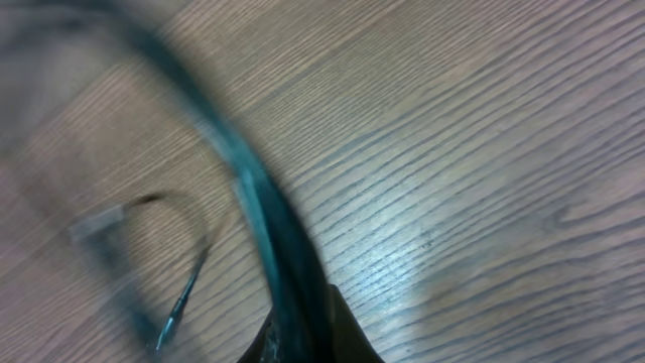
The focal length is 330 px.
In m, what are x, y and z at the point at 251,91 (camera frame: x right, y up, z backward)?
(-0.065, 0.084, -0.310)

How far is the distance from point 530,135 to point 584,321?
11.8 cm

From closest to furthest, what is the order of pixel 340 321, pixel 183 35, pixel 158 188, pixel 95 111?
1. pixel 340 321
2. pixel 158 188
3. pixel 183 35
4. pixel 95 111

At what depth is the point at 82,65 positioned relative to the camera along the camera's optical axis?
0.389 meters

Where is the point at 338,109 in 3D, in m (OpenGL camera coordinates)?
(0.015, 0.059, -0.275)

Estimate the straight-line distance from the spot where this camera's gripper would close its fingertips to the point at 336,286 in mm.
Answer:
157

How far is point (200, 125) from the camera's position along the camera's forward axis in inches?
12.72

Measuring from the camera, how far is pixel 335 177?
0.863ft

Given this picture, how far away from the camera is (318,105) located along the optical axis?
28.2 cm

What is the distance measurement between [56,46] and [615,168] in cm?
55.4

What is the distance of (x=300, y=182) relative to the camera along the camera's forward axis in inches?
10.74

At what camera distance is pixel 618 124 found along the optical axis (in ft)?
0.675

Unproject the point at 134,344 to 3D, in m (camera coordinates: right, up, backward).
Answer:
(-0.169, -0.150, -0.295)

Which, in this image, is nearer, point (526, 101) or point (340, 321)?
point (340, 321)

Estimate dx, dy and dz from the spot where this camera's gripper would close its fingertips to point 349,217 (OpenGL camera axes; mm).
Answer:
(23, 6, -158)

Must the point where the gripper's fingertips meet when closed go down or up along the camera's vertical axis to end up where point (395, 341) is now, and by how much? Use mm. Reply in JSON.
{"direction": "down", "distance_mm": 76}

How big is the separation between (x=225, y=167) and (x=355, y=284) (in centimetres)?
15.6

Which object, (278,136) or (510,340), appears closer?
(510,340)

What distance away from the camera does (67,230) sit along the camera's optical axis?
35.7cm

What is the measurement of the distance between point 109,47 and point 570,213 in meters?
0.473

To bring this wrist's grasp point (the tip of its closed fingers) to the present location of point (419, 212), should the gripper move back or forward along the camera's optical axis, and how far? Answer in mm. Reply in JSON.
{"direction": "forward", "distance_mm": 141}

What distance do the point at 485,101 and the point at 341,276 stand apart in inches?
6.55

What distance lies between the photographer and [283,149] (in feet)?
0.934

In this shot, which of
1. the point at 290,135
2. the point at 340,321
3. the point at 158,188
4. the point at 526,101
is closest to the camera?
the point at 340,321

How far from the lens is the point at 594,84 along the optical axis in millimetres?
215

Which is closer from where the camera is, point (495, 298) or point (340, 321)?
point (340, 321)

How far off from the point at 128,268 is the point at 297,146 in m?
0.206
